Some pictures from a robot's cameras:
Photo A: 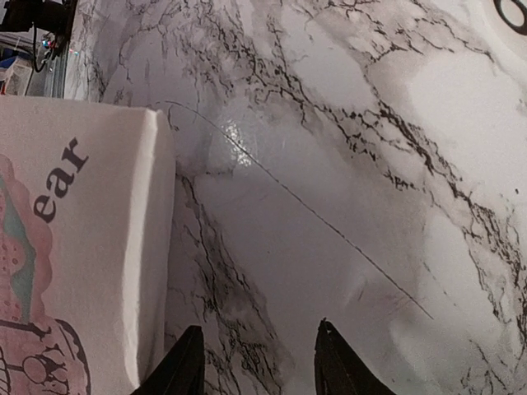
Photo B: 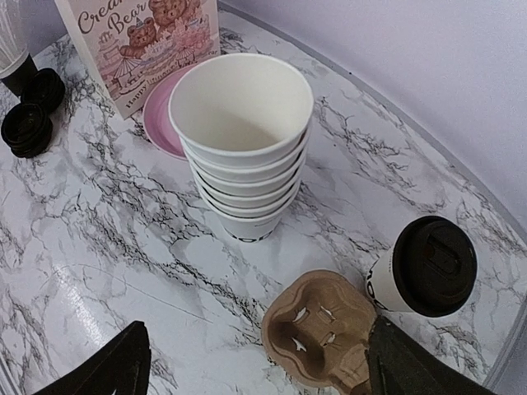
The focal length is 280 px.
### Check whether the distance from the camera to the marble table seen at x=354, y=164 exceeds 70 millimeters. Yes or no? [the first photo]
Yes.

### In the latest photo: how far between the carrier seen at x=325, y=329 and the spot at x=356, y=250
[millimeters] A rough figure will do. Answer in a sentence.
It's about 101 millimeters.

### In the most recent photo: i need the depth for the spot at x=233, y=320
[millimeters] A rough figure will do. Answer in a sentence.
The camera is 286 millimeters from the spot at x=233, y=320.

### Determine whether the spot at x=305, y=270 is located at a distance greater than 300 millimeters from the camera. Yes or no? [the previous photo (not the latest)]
No.

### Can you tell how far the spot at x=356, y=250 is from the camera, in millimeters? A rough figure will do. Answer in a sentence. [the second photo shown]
The spot at x=356, y=250 sits about 321 millimeters away.

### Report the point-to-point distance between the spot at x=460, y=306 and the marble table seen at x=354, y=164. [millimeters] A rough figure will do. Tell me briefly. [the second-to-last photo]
Just about 68 millimeters.

